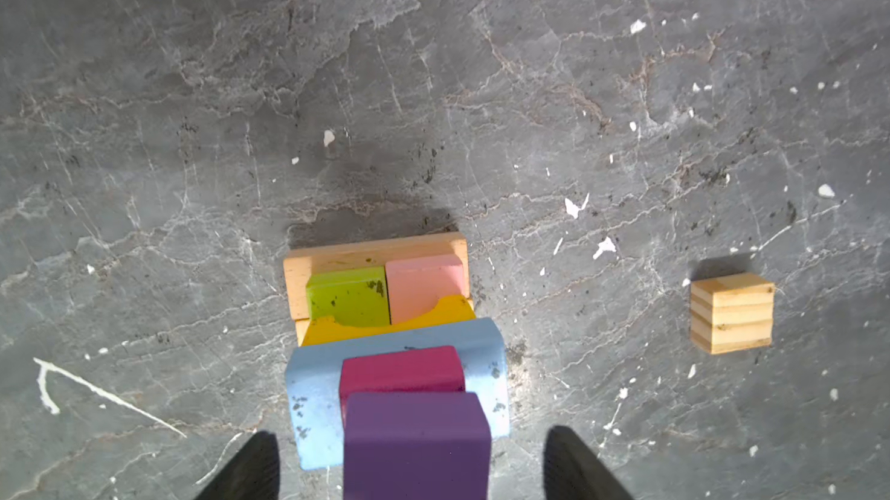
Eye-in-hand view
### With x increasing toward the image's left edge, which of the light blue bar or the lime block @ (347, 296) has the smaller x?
the light blue bar

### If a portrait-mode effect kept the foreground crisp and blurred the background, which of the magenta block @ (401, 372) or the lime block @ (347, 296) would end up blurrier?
the lime block

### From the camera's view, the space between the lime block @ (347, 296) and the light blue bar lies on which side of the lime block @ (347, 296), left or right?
right

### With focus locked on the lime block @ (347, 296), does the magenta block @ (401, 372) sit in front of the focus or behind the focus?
in front of the focus

